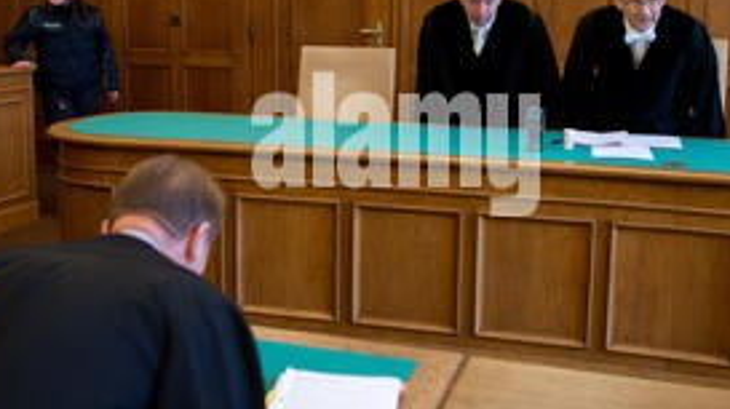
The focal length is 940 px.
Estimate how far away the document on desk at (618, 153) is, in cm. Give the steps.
Edge pixels: (590, 150), (652, 153)
Actual size ~ 23.9 cm
Apparent size = sqrt((652 - 590)**2 + (153 - 150)**2) = 62 px
Distance from the camera = focal length * actual size / apparent size = 940 * 23.9 / 62 = 362.4 cm
